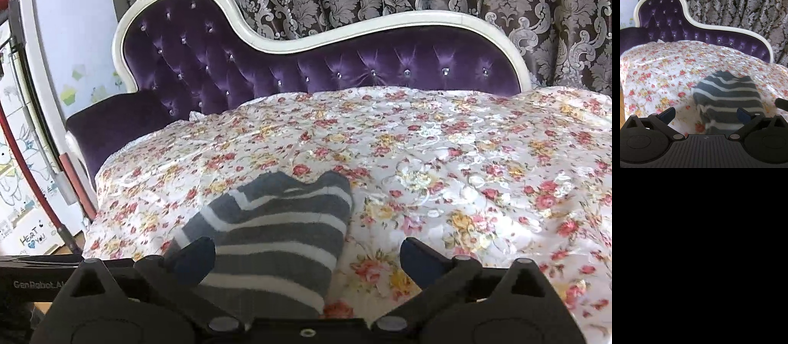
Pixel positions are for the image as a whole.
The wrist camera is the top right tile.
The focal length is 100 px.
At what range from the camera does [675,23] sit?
0.66m

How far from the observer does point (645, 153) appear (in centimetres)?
3.7

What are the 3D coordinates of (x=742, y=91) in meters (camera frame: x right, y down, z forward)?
(0.103, 0.021, 0.240)

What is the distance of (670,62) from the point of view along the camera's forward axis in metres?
0.39

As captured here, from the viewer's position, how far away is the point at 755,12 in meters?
0.52

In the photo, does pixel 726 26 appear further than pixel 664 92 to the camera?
Yes

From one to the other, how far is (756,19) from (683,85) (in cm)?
74.4

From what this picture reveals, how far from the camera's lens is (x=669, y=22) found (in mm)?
643

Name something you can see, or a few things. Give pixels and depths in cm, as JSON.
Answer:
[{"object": "grey-and-white striped garment", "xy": [728, 93], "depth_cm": 23.7}, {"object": "flowered bed cover", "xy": [655, 72], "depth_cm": 33.9}]

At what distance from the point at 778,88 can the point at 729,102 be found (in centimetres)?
32.3

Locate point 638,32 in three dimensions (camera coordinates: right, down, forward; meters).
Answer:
(-0.511, -0.403, 0.535)

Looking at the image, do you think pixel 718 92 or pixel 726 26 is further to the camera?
pixel 726 26

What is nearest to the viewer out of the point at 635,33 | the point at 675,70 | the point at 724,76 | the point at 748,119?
the point at 748,119

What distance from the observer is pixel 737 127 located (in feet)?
0.53

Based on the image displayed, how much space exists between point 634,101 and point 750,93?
328 millimetres

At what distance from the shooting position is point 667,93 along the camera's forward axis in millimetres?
274

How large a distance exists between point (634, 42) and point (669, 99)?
0.60m

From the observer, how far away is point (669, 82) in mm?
312
